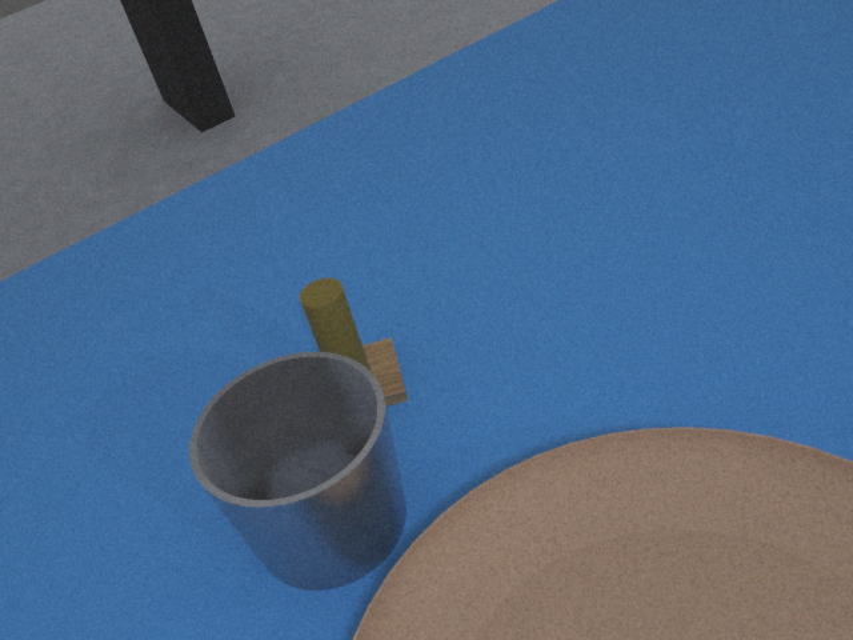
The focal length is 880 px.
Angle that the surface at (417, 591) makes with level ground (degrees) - 38 degrees
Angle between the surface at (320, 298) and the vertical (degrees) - 89 degrees
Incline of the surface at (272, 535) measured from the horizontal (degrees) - 85 degrees
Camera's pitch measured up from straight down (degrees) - 49 degrees
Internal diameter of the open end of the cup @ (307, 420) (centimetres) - 8.0 cm
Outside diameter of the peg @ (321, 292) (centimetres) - 2.2 cm
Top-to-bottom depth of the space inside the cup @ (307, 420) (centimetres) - 6.5 cm
